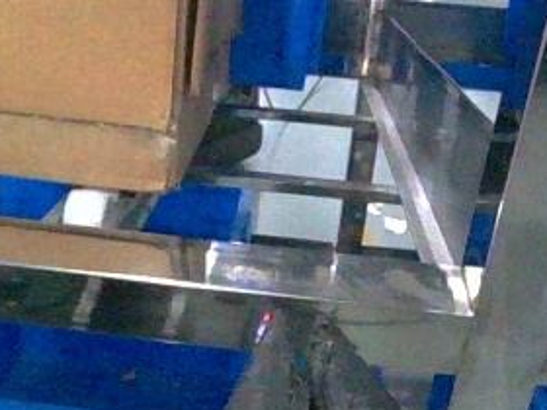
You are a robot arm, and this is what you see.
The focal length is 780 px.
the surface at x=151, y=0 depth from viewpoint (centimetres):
38.4
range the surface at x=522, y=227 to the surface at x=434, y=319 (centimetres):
6.1
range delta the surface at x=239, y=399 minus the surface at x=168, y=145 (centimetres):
-33.7
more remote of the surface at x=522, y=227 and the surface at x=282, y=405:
surface at x=522, y=227
